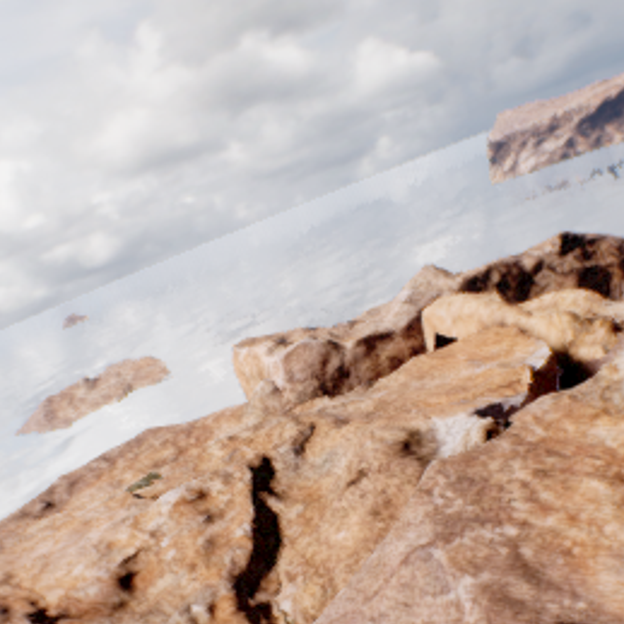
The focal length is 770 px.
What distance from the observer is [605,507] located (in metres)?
28.1

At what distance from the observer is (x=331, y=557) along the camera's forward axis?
3525 centimetres

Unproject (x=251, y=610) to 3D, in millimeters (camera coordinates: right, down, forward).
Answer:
(-2747, 13596, 32940)

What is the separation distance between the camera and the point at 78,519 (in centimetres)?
5051

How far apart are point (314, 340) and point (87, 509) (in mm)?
28634

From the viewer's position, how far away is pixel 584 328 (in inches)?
2402

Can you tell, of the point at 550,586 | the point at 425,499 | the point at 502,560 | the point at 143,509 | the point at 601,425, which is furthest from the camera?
the point at 143,509

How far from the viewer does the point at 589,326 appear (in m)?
60.9

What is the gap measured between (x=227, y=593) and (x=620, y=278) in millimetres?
62255

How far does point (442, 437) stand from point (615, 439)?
9.09 metres

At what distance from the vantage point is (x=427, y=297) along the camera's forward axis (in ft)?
257

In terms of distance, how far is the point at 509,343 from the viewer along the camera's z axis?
57798mm

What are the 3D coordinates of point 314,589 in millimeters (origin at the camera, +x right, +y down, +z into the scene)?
(100, 13128, 34445)

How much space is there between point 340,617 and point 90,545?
20684 millimetres

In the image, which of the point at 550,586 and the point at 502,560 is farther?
the point at 502,560

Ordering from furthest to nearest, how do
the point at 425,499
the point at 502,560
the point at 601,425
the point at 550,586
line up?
the point at 601,425 → the point at 425,499 → the point at 502,560 → the point at 550,586

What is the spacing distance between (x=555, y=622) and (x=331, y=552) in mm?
15215

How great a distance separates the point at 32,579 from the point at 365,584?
22.2m

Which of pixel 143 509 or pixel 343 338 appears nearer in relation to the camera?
pixel 143 509

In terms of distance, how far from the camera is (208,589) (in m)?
34.3

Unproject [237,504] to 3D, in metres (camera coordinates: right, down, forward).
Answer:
(-4.21, 10.98, 41.92)

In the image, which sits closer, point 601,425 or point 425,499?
point 425,499

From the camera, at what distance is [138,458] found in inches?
2706
